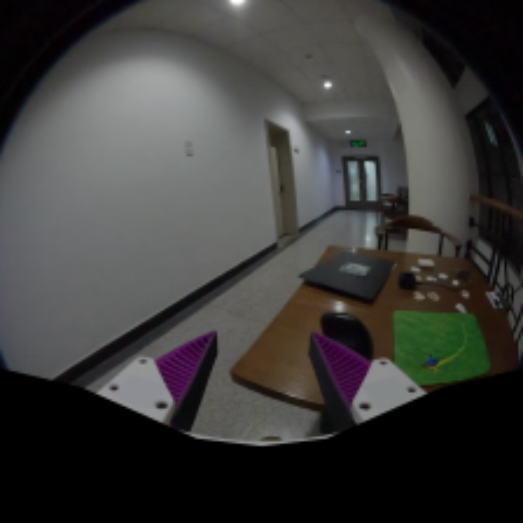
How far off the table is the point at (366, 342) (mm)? 43
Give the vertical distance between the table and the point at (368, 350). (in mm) 30
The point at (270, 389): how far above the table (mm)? 0
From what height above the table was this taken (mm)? 267
